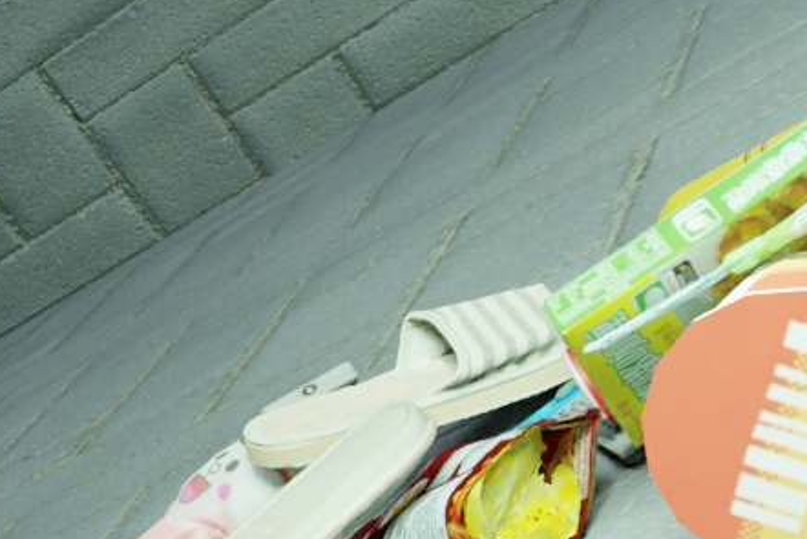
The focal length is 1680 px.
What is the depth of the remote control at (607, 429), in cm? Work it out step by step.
Edges: (557, 398), (642, 464)
True size across the line of sight ≈ 6.3 cm
Apparent size = √((642 - 557)² + (464 - 398)²) = 108 px
Depth = focal length × true size / apparent size = 1680 × 6.3 / 108 = 98.0 cm
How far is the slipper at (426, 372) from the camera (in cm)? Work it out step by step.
Edges: (240, 440), (562, 341)
True size across the line of sight ≈ 21.8 cm
Apparent size = √((562 - 240)² + (440 - 341)²) = 337 px
Depth = focal length × true size / apparent size = 1680 × 21.8 / 337 = 108.7 cm
